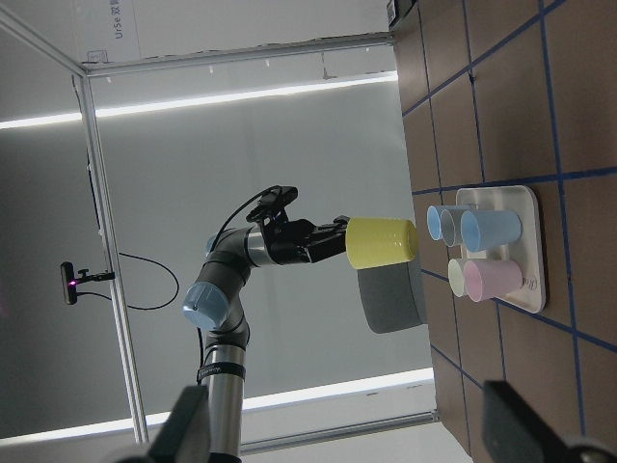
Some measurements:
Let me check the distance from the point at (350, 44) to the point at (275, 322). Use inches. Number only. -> 60.0
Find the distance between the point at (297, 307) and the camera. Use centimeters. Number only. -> 242.2
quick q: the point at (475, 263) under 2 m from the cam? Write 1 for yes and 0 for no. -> 1
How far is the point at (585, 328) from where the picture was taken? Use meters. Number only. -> 0.653
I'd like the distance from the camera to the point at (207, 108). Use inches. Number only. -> 95.6
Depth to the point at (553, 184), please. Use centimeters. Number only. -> 68.3
